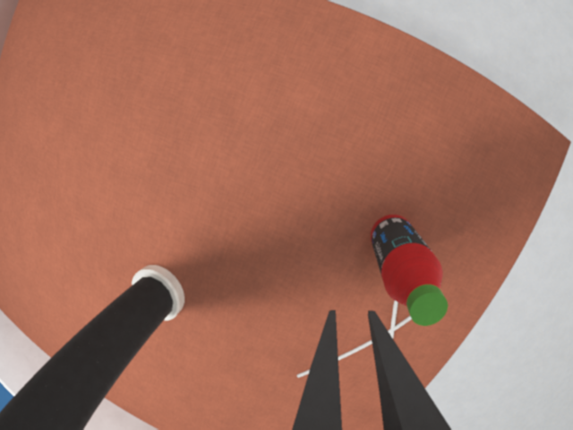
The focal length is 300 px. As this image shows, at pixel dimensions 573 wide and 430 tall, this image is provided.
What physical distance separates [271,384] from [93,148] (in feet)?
1.59

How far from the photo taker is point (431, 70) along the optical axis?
304mm

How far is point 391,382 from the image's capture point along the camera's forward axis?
0.319 ft

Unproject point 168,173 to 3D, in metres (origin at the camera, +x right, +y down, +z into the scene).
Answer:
(-0.162, -0.056, 0.392)

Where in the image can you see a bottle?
(409, 269)

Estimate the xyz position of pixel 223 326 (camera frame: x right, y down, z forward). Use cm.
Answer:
(-10.1, 17.2, 44.3)

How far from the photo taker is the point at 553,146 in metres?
0.29

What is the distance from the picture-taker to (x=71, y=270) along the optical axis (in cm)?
48.1

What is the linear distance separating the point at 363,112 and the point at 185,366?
507mm

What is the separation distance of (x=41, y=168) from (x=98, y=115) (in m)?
0.19

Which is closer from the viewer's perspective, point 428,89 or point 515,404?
point 428,89

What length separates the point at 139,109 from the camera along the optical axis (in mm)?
377

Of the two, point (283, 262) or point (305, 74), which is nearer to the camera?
point (305, 74)

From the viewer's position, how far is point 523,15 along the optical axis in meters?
0.88

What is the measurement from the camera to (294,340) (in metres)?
0.43

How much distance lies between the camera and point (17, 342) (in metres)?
0.57

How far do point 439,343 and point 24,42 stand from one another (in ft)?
3.11
